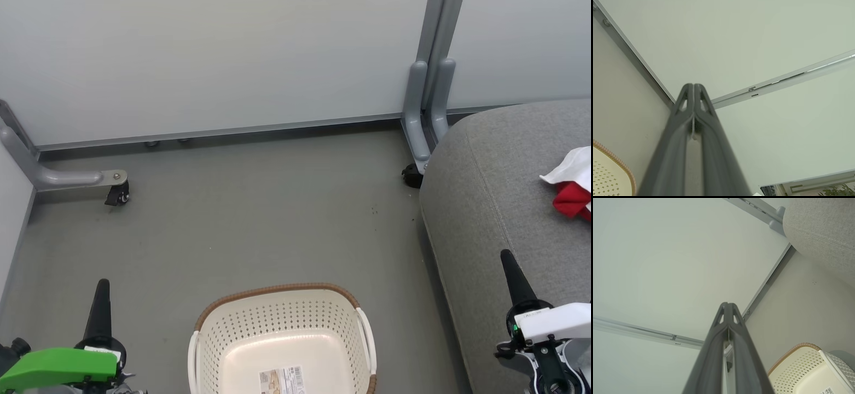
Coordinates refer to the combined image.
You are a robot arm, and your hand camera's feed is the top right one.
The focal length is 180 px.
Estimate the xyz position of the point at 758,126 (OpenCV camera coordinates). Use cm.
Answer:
(19.3, 16.3, 111.8)

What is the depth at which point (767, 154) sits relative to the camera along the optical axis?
130.3cm

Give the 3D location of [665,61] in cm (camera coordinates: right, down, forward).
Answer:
(-26.8, -16.9, 78.9)

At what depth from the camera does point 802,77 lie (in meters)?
0.922

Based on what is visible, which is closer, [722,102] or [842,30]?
[842,30]

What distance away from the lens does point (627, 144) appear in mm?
636

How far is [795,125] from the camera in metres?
1.128

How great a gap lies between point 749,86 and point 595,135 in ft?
2.300

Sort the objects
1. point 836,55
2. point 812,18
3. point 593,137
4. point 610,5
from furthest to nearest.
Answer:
point 836,55 > point 812,18 > point 610,5 > point 593,137

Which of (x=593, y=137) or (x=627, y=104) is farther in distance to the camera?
(x=627, y=104)

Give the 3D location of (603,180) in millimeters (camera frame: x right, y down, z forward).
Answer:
(-324, 230, 447)

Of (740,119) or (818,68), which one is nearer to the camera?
(818,68)

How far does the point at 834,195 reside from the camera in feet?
15.421

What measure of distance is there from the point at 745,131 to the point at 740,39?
0.586m

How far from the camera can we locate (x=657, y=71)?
0.822 meters

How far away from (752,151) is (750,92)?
0.500 m

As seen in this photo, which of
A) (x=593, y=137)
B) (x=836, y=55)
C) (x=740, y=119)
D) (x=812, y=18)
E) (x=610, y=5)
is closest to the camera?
(x=593, y=137)

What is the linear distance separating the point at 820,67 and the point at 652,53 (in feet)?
2.527

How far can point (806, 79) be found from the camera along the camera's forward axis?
926 mm

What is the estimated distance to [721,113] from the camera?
3.401 feet

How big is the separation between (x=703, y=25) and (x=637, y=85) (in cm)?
41.8

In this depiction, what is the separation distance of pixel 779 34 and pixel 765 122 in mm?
523

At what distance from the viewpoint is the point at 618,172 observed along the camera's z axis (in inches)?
17.11
